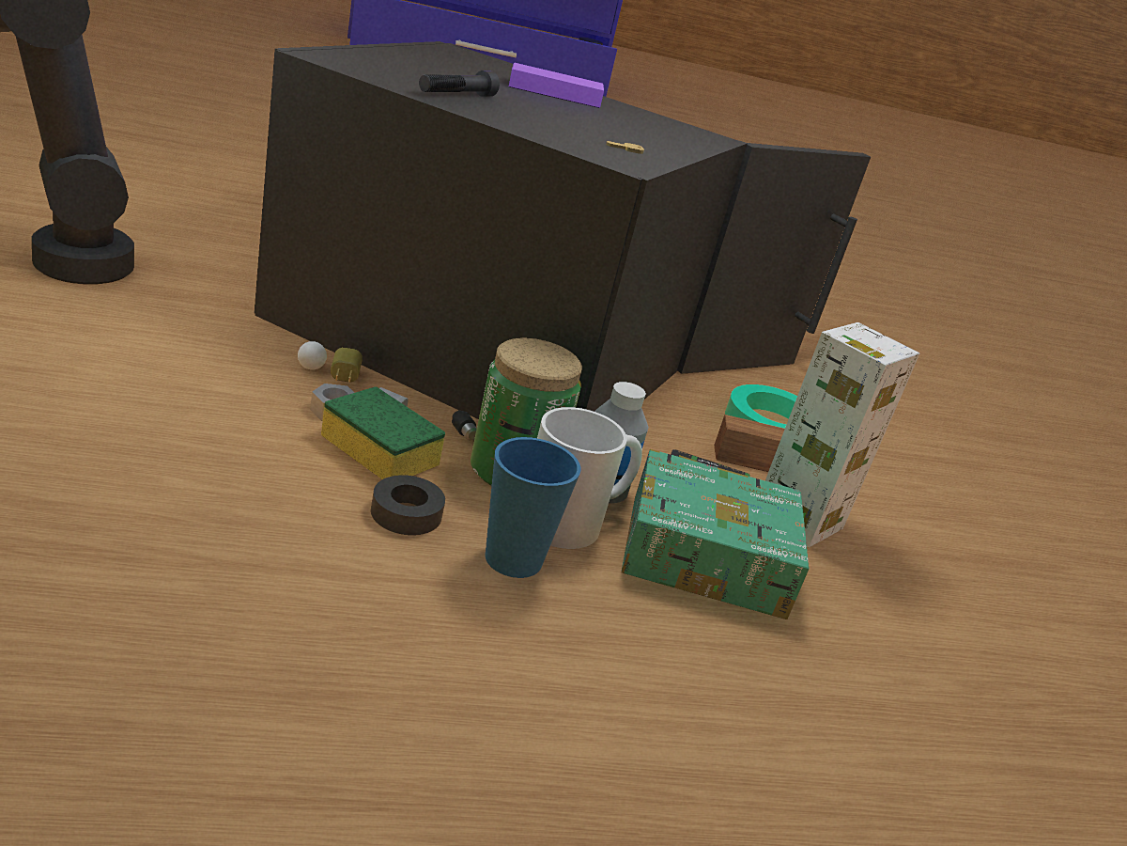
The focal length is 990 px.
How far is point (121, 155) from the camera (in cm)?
146.4
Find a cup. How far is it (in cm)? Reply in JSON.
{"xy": [527, 503], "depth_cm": 76.0}
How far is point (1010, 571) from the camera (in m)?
0.991
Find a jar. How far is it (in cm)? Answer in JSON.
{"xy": [522, 395], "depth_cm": 85.7}
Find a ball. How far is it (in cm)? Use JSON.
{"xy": [312, 355], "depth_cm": 101.1}
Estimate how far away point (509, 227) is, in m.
0.923
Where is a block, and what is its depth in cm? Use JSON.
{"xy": [556, 85], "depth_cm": 106.9}
